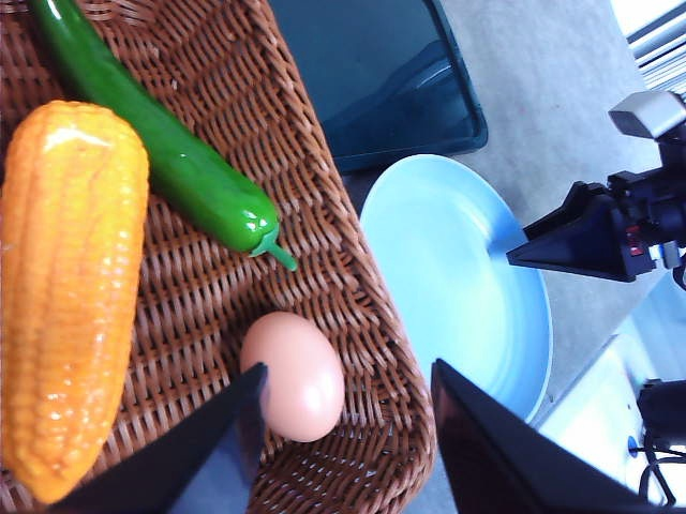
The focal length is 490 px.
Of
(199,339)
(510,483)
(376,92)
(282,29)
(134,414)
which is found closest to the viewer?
(510,483)

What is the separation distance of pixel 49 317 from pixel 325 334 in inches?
4.87

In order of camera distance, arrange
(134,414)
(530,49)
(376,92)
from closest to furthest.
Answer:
(134,414)
(376,92)
(530,49)

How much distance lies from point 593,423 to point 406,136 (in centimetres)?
31.2

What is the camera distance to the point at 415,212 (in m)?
0.368

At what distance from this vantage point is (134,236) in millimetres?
181

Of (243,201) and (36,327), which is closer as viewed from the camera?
(36,327)

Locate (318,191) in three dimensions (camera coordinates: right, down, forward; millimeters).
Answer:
(-19, -32, 239)

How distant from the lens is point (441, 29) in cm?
45.8

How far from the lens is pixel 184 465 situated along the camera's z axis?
78 millimetres

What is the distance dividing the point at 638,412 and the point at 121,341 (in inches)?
20.66

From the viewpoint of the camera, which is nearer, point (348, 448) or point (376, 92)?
point (348, 448)

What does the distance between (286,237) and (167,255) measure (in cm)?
5.7

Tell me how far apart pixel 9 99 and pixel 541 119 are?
0.503m

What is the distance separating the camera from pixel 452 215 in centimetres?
39.7

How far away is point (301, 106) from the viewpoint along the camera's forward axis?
23.8cm

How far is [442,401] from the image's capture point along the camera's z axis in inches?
4.36

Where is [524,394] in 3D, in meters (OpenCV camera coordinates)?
(0.125, 0.103, 0.363)

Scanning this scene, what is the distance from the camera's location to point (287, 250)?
247 mm

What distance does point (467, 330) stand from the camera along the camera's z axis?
0.367 metres

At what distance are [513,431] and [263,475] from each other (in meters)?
0.180

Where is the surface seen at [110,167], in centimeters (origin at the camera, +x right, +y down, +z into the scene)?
(-8.9, -3.2, 17.8)

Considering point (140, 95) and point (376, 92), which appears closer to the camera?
point (140, 95)
